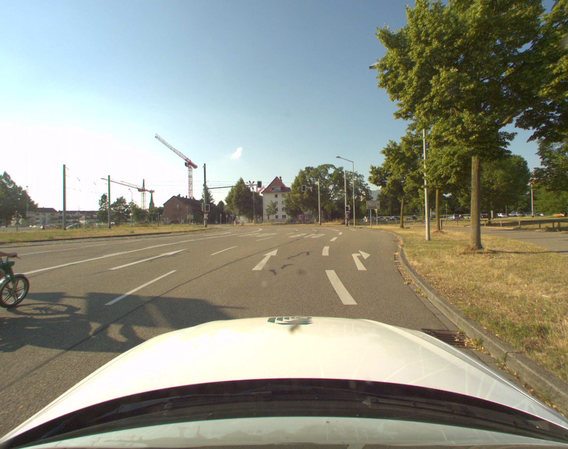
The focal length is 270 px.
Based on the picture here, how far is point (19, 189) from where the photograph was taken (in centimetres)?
6856

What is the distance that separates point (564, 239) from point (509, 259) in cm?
713

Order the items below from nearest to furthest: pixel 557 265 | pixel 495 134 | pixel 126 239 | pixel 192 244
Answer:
1. pixel 557 265
2. pixel 495 134
3. pixel 192 244
4. pixel 126 239

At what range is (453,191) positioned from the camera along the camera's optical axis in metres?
16.8

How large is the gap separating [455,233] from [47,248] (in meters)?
24.3

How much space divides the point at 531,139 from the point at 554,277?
627 cm

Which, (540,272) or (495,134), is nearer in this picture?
(540,272)

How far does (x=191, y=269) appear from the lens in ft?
26.7

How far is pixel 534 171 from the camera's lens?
17.5 meters

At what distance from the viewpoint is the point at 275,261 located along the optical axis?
30.2 feet

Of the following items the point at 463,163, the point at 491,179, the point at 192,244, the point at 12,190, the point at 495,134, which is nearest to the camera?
the point at 495,134

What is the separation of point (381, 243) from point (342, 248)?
302 centimetres

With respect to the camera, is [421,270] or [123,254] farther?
[123,254]

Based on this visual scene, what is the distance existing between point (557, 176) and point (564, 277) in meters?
16.3

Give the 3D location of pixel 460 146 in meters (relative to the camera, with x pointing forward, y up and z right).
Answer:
(7.88, 2.29, 5.25)

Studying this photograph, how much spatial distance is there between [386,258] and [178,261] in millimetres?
7419

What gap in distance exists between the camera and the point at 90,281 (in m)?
6.70

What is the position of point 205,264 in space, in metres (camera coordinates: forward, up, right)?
(9.07, -1.29, -2.62)

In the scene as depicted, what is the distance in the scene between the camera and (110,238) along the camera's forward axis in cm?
1898

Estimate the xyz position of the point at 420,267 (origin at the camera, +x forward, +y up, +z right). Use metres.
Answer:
(7.42, -1.15, 3.75)

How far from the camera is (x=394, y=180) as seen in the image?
27.0 m

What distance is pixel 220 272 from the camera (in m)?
7.65

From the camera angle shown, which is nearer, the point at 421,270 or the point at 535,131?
the point at 421,270
